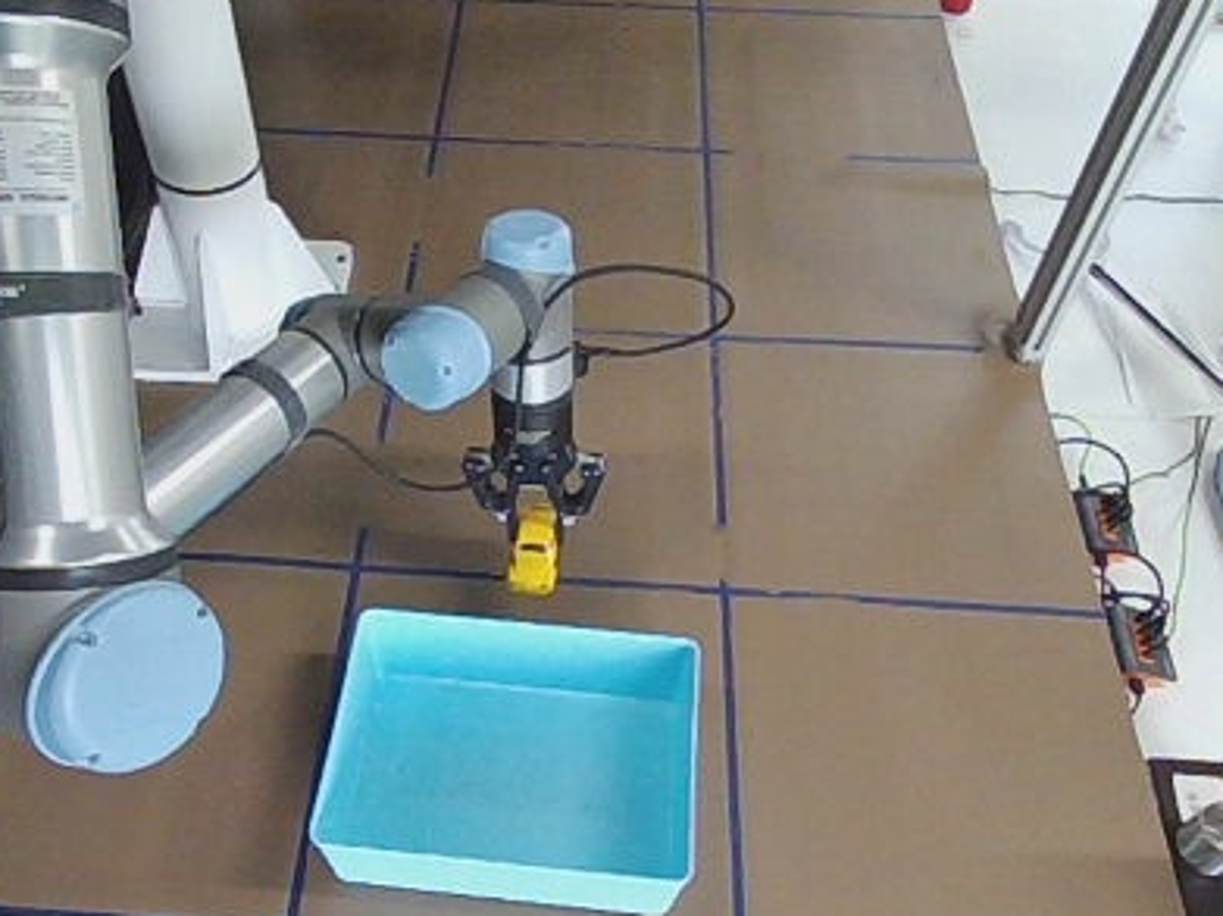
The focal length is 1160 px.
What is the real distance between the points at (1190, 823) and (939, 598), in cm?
31.5
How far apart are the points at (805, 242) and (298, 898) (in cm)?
110.7
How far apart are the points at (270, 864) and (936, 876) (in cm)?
61.0
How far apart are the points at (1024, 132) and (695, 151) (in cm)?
62.1
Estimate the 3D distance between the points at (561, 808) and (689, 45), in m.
1.372
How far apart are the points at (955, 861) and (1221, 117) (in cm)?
158.3
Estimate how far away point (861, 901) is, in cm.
103.9
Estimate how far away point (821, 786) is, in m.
1.108
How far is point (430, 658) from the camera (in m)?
1.159
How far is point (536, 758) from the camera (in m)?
1.113
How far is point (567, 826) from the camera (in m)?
1.073
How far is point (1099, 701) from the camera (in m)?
1.159
